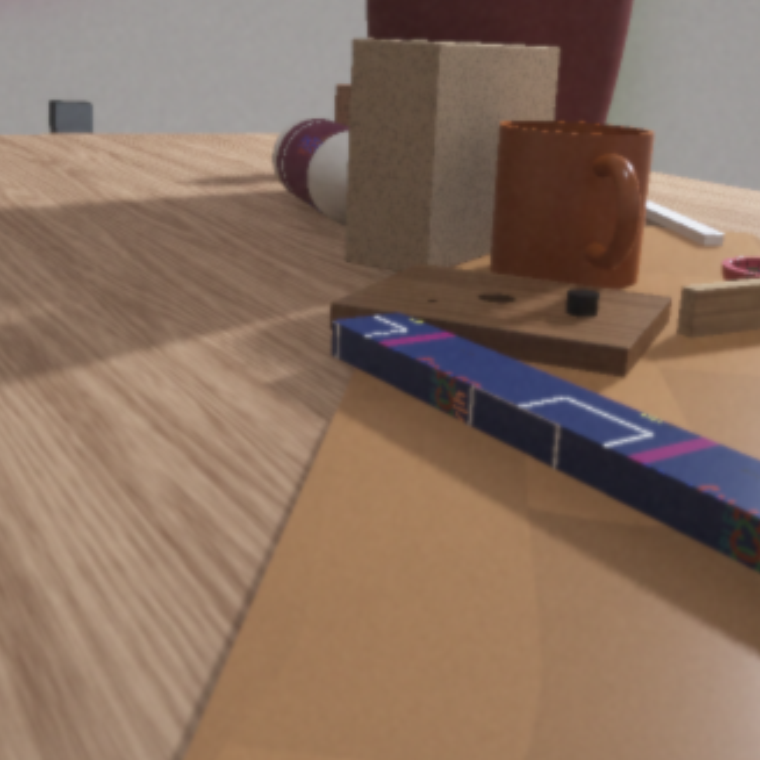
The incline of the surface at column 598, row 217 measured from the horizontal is 90 degrees.
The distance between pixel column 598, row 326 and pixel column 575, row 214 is 0.11 m.
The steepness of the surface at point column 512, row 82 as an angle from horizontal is 90 degrees.
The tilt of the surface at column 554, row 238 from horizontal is 90 degrees.
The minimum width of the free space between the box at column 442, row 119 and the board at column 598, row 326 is 0.02 m.
